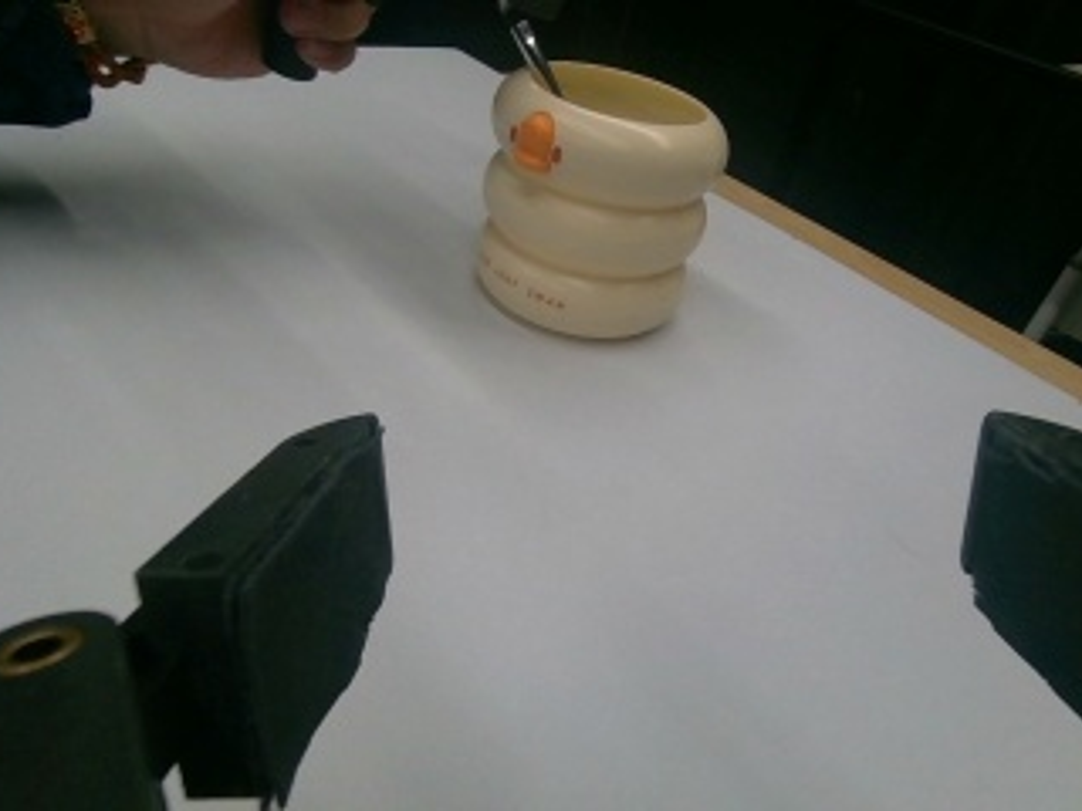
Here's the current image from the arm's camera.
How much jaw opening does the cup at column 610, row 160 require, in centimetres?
9.7
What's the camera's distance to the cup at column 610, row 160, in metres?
0.282
